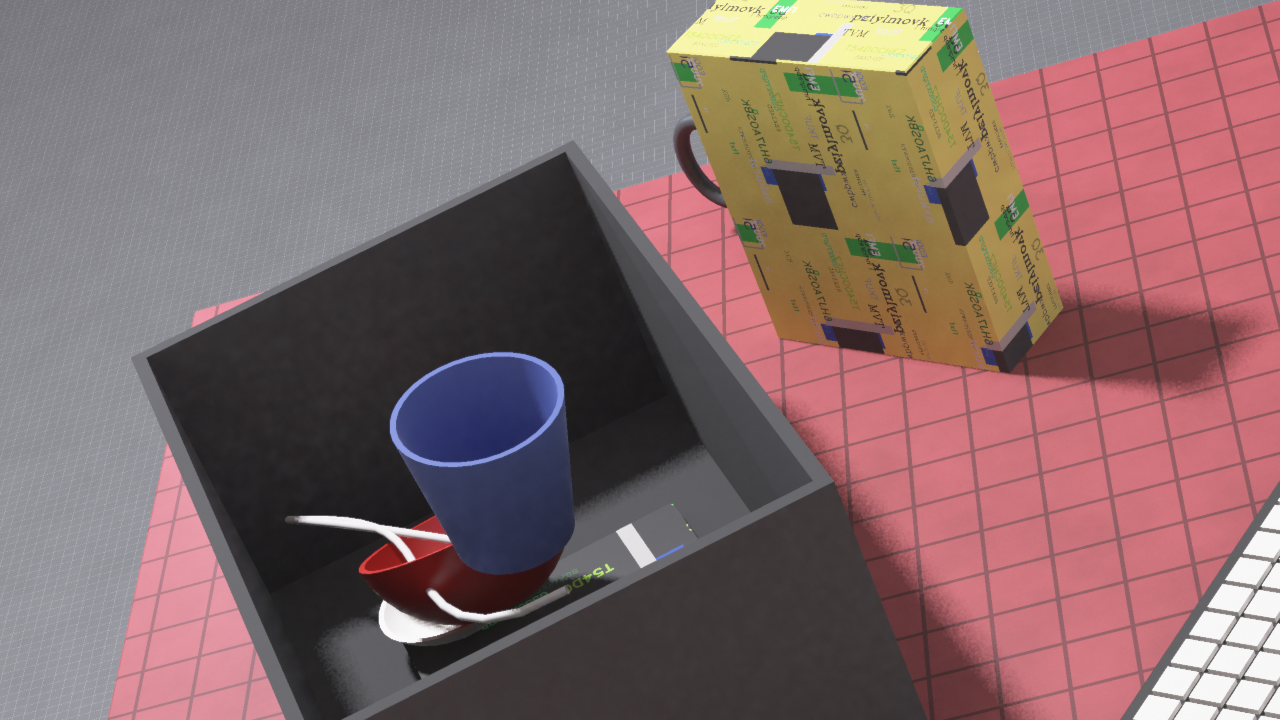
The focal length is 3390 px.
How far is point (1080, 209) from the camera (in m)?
1.899
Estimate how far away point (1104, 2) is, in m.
3.413
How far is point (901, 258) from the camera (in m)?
1.789
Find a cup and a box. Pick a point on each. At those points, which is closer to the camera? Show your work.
Cup: at (506, 489), depth ≈ 157.5 cm
Box: at (869, 177), depth ≈ 176.1 cm
Compare the depths: 157.5 < 176.1
Closer: cup
